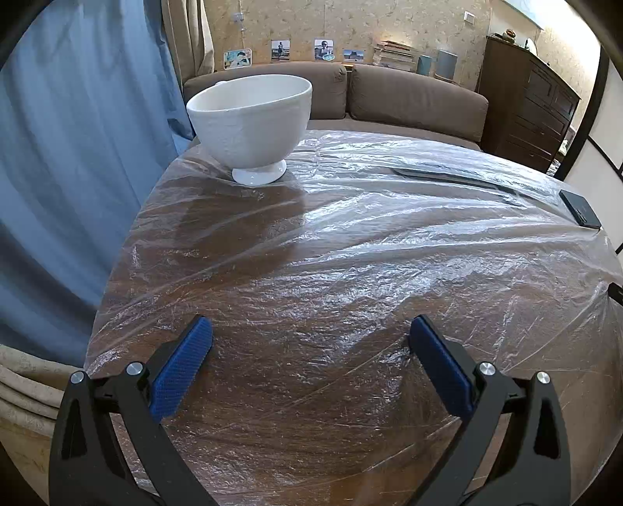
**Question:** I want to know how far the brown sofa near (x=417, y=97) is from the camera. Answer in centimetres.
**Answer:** 103.7 cm

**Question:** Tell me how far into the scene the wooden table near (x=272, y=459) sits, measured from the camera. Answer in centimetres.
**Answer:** 7.5 cm

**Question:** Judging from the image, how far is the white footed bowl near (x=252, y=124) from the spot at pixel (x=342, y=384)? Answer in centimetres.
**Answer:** 14.0 cm

